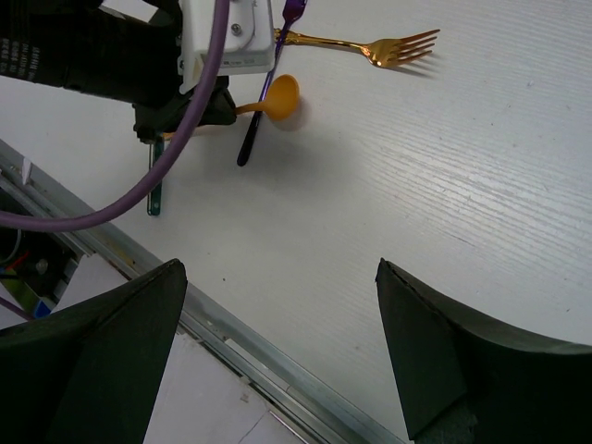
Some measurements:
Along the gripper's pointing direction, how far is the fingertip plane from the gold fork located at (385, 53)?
240 mm.
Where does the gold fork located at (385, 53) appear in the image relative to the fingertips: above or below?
Above.
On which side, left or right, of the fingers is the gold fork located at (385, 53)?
Right.
